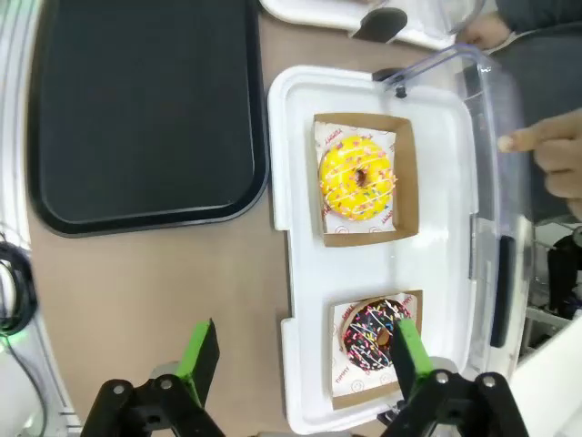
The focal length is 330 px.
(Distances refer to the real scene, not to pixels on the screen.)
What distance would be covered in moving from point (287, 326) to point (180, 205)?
171mm

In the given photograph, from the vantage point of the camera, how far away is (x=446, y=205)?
433mm

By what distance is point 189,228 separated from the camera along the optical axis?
0.33 metres

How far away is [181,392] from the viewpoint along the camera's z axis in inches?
3.79

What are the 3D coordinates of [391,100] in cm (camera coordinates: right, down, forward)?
(13.1, -16.3, 39.5)

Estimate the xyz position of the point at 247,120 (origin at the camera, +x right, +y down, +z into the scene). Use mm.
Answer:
(-48, -113, 343)

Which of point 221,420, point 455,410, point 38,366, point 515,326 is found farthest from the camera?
point 38,366

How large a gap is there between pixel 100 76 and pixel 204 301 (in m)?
0.27

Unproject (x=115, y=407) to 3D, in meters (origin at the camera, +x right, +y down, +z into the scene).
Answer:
(-0.059, 0.061, 0.087)

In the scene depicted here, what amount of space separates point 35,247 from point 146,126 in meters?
0.18

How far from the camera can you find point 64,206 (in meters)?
0.29

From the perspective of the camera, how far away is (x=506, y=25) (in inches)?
17.77

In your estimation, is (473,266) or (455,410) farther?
(473,266)

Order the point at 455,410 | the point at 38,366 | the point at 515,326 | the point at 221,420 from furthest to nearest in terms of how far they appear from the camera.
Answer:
the point at 38,366
the point at 221,420
the point at 515,326
the point at 455,410

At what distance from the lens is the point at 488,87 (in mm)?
233

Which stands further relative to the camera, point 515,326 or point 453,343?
point 453,343

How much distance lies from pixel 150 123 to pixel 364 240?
267 millimetres

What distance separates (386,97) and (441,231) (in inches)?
7.84

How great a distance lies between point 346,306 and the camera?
375 millimetres

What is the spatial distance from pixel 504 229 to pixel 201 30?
36.8cm

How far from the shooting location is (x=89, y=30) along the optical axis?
27.9 centimetres

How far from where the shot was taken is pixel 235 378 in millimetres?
354

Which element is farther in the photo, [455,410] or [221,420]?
[221,420]
